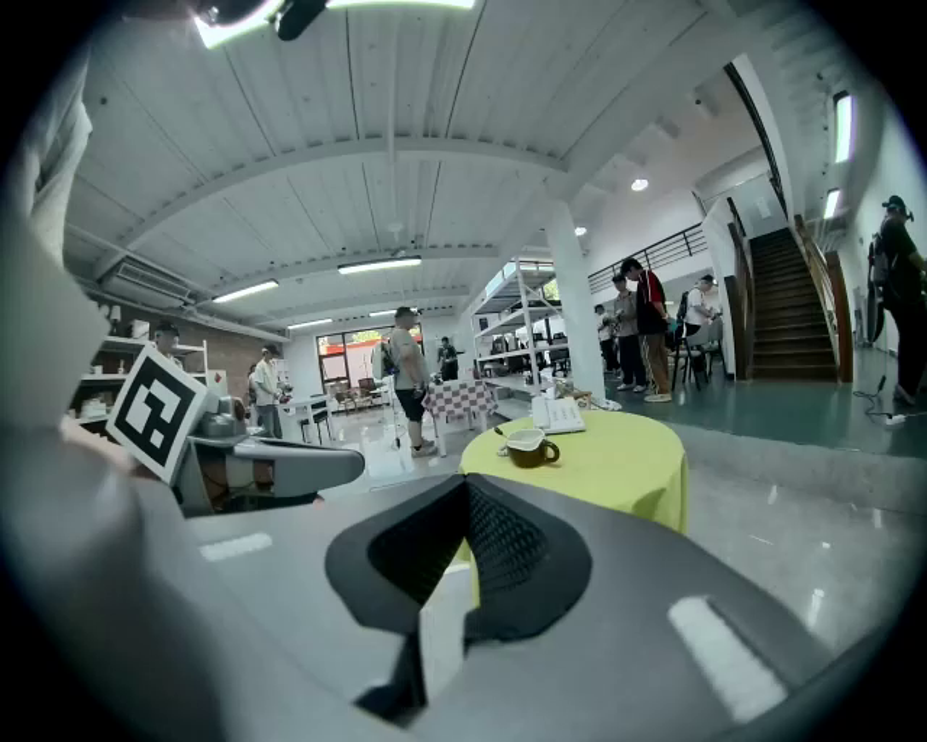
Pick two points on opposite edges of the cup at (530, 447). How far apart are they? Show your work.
True size ≈ 9.6 cm
Edge pixels: (509, 452), (550, 443)
Apparent size = √((550 − 509)² + (452 − 443)²) = 42 px
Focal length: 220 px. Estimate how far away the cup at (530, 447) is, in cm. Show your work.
Distance = focal length × true size / apparent size = 220 × 9.6 / 42 = 50.3 cm
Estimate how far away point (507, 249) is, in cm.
307.2
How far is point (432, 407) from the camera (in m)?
2.133
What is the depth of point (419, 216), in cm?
233.9
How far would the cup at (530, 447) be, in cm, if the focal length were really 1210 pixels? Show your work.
Distance = focal length × true size / apparent size = 1210 × 9.6 / 42 = 276.6 cm
